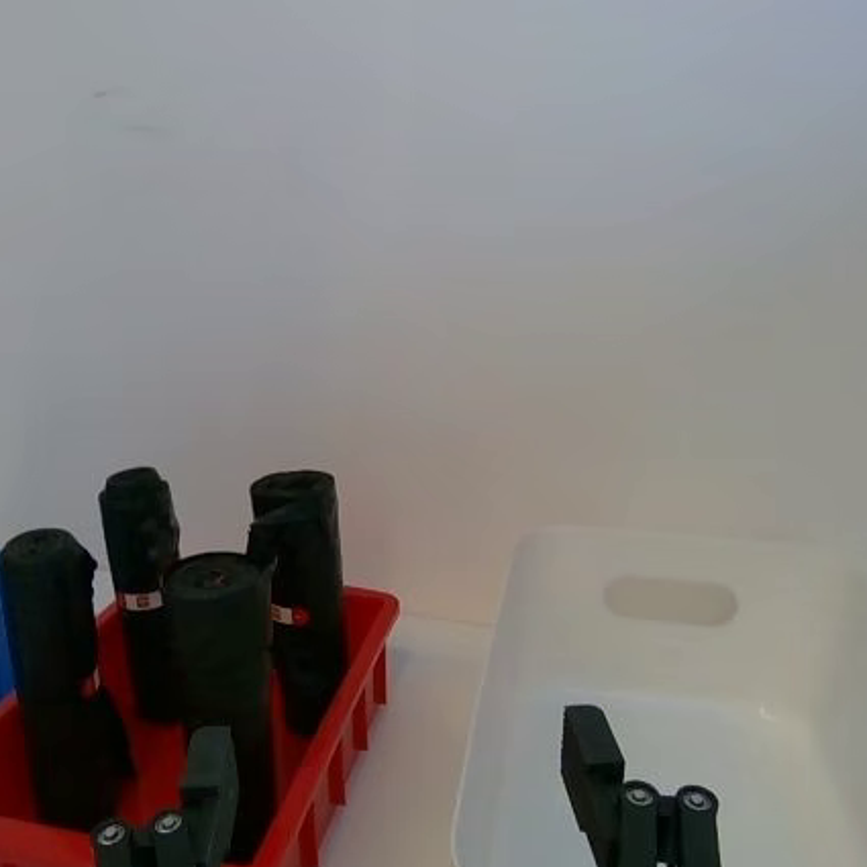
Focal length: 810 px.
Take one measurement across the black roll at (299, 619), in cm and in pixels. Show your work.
True span ≈ 16.0 cm
Edge pixels: (289, 472), (308, 734)
Span in pixels = √((308 - 289)² + (734 - 472)²) = 263 px
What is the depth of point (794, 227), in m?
0.462
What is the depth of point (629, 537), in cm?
49.6
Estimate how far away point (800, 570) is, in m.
0.472
